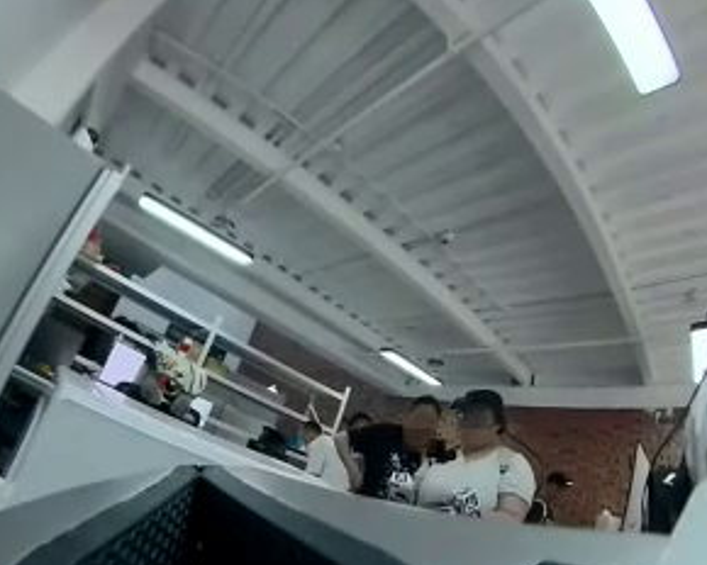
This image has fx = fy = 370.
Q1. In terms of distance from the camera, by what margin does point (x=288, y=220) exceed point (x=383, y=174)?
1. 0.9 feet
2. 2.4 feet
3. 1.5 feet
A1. 2.

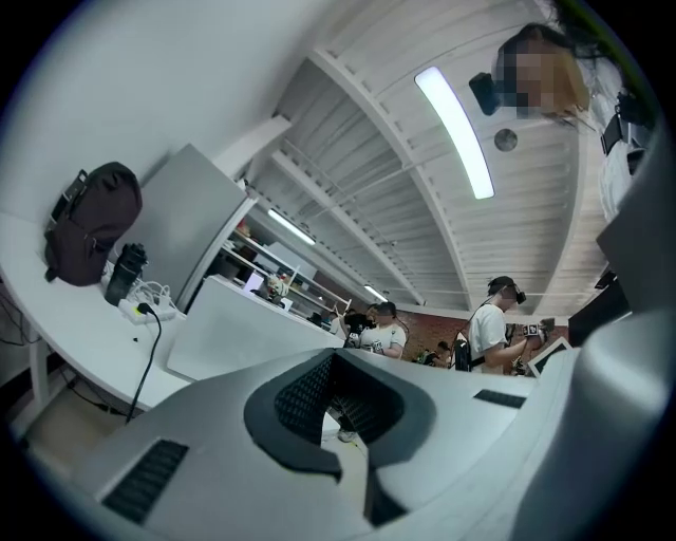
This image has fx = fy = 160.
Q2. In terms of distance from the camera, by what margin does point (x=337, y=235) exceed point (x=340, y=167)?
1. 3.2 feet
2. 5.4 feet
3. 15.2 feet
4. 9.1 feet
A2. 2.

